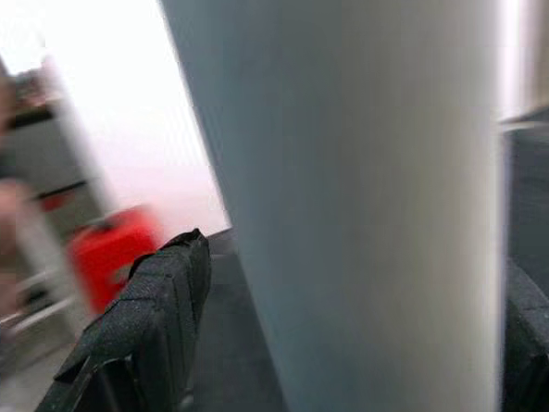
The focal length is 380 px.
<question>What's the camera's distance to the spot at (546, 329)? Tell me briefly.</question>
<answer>Estimated at 6.2 cm.</answer>
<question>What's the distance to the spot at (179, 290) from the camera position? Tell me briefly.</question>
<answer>Somewhere near 7.7 cm.</answer>
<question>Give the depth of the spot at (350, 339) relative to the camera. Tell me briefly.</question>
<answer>Close to 5.8 cm.</answer>
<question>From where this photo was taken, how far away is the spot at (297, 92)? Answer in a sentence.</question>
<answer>The depth is 4.4 cm.</answer>
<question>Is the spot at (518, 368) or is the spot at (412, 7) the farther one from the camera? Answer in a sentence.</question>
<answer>It would be the spot at (518, 368).</answer>
